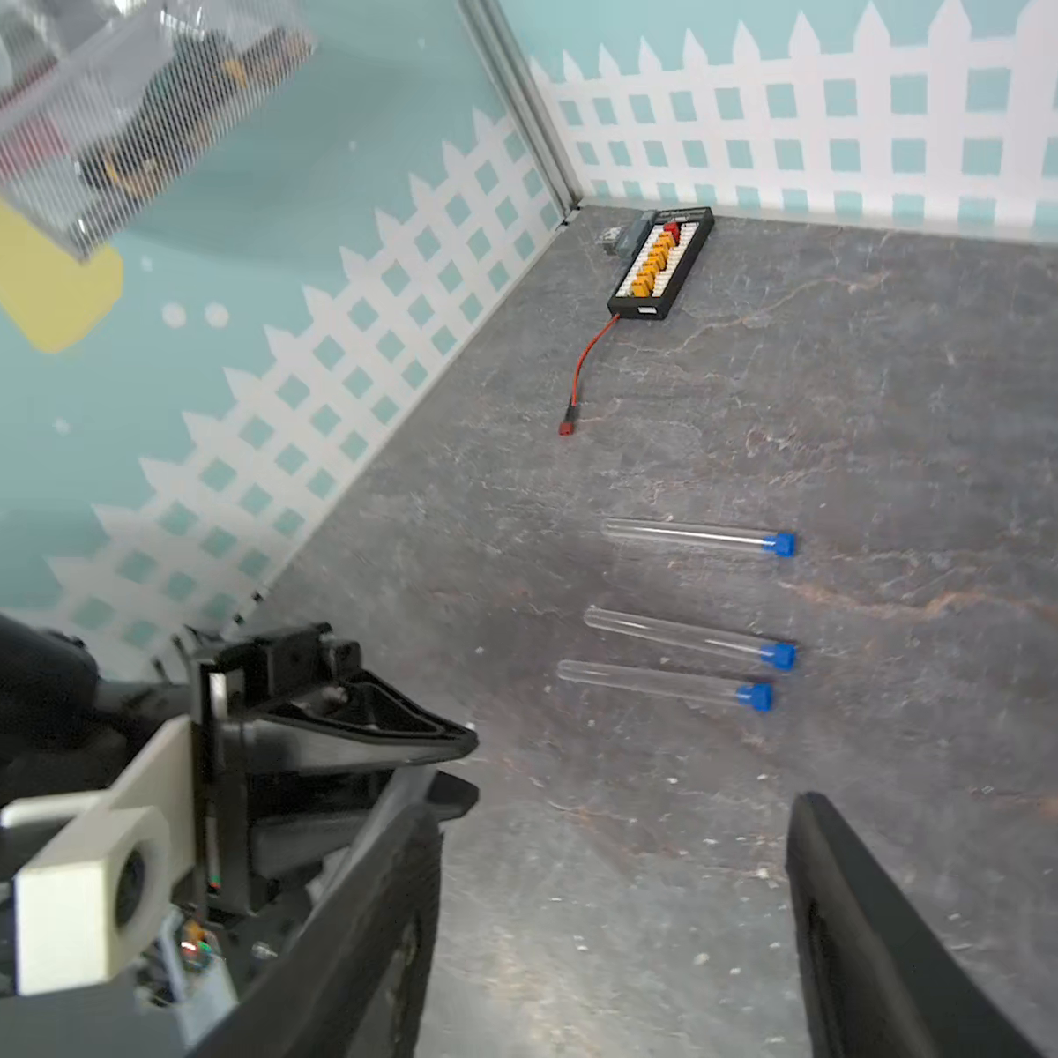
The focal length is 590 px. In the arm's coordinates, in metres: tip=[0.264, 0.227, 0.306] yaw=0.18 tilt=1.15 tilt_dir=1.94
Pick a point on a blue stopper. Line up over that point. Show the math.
Blue stopper: pixel (757, 692)
Spot straight below the gripper: (833, 953)
Gap right in the picture ≈ -0.017 m
Gap up in the picture ≈ 0.127 m
Picture right, in the arm's axes = (cos(yaw), sin(yaw)) = (cos(0.18), sin(0.18)) = (0.984, 0.179)
Picture up, in the arm's axes = (-sin(yaw), cos(yaw)) = (-0.179, 0.984)
Move = gap right · picture right + gap up · picture up = -0.017 · (0.984, 0.179) + 0.127 · (-0.179, 0.984) = (-0.039, 0.122) m
New position = tip + move = (0.264, 0.227) + (-0.039, 0.122) = (0.225, 0.349) m
Distance to move = √((-0.039)² + 0.122²) = 0.128 m
Lined up already (within 0.02 m)? 0.128 ≥ 0.02, so no
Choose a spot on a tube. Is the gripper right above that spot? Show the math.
Tube: pixel (728, 644)
Spot straight below the gripper: (833, 953)
Gap right in the picture ≈ -0.033 m
Gap up in the picture ≈ 0.165 m
Picture right, in the arm's axes = (cos(yaw), sin(yaw)) = (cos(0.18), sin(0.18)) = (0.984, 0.179)
Picture up, in the arm's axes = (-sin(yaw), cos(yaw)) = (-0.179, 0.984)
Move = gap right · picture right + gap up · picture up = -0.033 · (0.984, 0.179) + 0.165 · (-0.179, 0.984) = (-0.062, 0.156) m
New position = tip + move = (0.264, 0.227) + (-0.062, 0.156) = (0.202, 0.383) m
Distance to move = √((-0.062)² + 0.156²) = 0.168 m
Lined up (within 0.02 m)? 0.168 ≥ 0.02, so no
